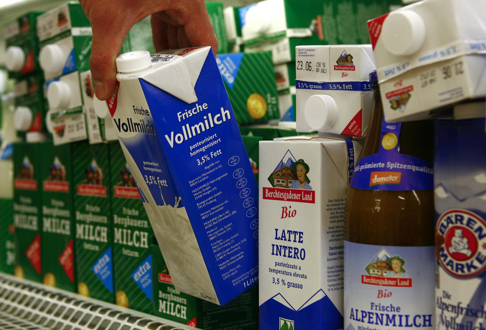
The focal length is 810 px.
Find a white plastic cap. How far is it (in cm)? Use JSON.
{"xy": [403, 32], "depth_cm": 60.3}
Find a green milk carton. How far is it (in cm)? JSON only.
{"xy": [129, 236], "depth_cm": 96.9}
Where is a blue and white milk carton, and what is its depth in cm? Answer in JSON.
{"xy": [189, 168], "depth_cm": 72.0}
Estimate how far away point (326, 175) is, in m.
0.719
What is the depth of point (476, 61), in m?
0.580
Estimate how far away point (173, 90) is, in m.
0.705
